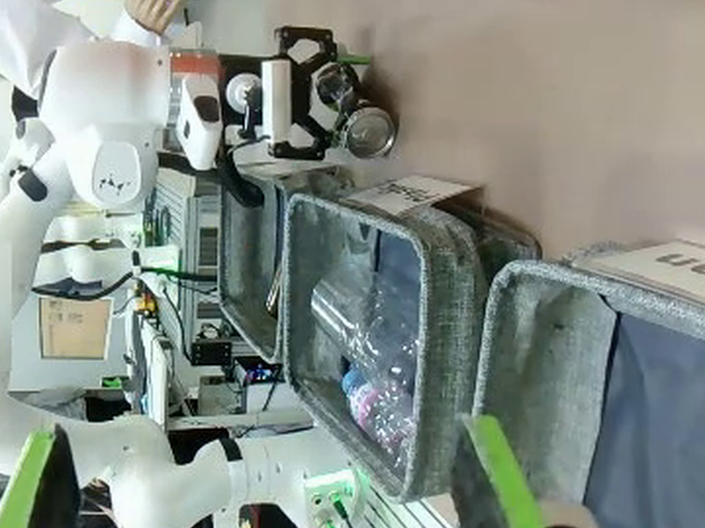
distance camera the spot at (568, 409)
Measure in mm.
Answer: 468 millimetres
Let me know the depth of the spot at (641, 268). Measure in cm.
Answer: 35.3 centimetres
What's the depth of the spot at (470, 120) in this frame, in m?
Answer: 0.598 metres
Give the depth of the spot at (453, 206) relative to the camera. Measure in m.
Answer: 0.600 metres
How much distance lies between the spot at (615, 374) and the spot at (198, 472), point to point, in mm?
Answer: 744 millimetres
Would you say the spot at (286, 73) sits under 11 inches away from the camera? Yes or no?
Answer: no
